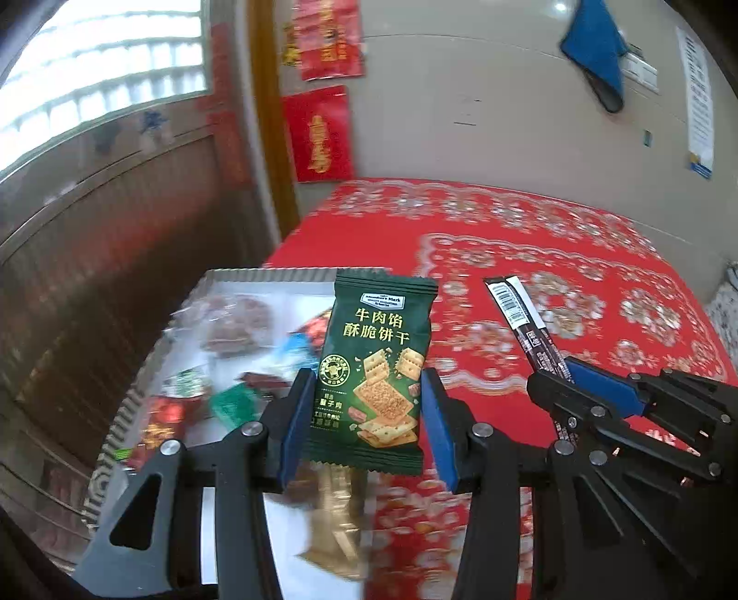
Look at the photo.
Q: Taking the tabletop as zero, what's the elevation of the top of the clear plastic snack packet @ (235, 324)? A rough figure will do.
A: ~0.05m.
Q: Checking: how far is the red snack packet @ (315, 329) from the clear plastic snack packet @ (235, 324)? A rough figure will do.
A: ~0.08m.
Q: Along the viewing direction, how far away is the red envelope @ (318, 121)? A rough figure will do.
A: ~0.61m.
